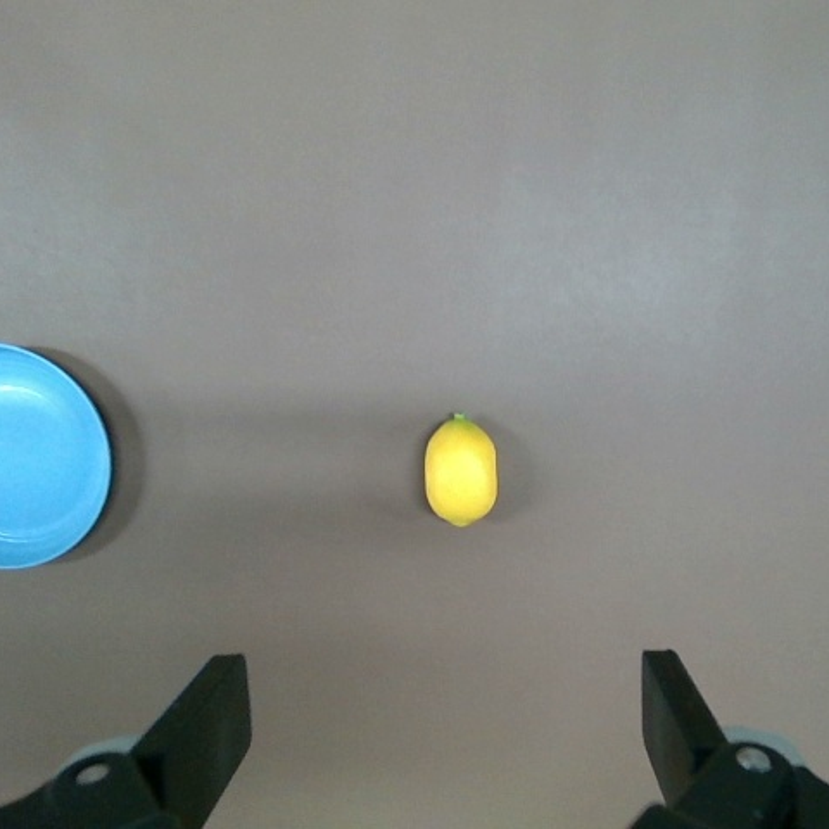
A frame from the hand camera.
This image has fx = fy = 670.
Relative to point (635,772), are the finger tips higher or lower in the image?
higher

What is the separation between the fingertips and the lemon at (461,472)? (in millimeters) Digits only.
366

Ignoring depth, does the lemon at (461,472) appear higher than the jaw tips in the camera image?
yes

